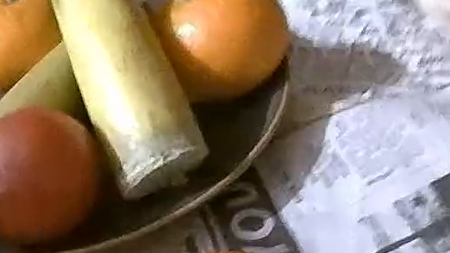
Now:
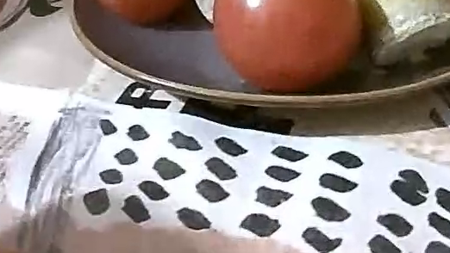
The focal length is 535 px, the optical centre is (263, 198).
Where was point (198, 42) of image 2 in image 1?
hidden
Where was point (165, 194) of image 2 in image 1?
out of view
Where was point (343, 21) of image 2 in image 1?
[72, 177]
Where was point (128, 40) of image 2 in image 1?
out of view
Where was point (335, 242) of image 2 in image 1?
out of view
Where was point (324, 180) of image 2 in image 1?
out of view
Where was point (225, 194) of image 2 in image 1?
out of view
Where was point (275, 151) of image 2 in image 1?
out of view
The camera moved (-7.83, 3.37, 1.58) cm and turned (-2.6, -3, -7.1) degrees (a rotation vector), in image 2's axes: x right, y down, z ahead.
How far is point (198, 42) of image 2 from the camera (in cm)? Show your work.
Same point in image 1: hidden, so can't triangulate
Estimated depth ≈ 20.9 cm
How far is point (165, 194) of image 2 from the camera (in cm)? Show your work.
Same point in image 1: out of view, so can't triangulate
Estimated depth ≈ 16.4 cm
